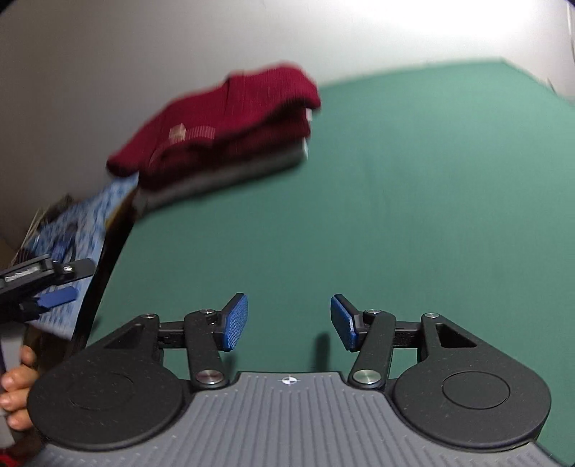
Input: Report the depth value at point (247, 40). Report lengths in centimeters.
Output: 47.6 centimeters
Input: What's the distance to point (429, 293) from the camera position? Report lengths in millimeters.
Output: 186 millimeters
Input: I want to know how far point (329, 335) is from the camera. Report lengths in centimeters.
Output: 19.5 centimeters
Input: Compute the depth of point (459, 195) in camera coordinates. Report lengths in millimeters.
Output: 233 millimeters
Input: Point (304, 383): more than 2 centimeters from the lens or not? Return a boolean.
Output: true
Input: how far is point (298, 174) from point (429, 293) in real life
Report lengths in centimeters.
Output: 22.6 centimeters
